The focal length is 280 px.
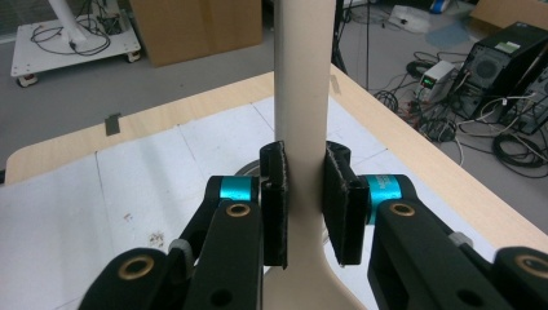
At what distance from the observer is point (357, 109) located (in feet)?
1.630

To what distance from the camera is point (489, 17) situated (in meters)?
1.962

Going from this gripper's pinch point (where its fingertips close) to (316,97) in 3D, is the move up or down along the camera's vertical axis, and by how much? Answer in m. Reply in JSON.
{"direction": "up", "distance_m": 0.024}

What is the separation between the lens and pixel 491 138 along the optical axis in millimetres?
1358

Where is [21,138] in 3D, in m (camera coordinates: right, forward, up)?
(-1.200, 1.325, 0.075)

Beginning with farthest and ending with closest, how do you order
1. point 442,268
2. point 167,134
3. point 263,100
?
1. point 263,100
2. point 167,134
3. point 442,268

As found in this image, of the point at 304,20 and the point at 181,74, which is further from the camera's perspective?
the point at 181,74

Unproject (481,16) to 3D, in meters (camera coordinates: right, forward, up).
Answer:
(1.487, 1.997, 0.993)

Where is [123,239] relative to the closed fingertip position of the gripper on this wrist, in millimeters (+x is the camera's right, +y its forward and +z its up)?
(-181, 207, -91)

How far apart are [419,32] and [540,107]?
3.672 feet

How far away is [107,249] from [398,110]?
4.933 feet

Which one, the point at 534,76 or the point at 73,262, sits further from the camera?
the point at 534,76

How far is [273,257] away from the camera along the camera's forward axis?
0.079 metres

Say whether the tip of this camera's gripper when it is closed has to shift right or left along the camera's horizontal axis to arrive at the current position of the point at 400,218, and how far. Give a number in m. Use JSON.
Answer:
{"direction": "right", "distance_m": 0.020}

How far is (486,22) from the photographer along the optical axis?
2.040m

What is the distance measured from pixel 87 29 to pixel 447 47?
2456 millimetres

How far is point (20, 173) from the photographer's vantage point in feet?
1.312

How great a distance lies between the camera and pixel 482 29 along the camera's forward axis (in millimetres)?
2111

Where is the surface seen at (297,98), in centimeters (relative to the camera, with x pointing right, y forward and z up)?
(0.7, 8.5, 1.7)

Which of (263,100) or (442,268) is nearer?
(442,268)

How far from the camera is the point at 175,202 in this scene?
0.353m

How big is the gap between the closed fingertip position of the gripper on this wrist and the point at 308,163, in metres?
0.020

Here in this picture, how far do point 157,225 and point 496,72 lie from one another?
1.513 meters

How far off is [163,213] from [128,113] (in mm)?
1303

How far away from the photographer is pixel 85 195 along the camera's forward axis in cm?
35.8

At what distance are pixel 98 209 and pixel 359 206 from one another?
365 mm

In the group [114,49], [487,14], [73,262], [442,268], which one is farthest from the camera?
[487,14]
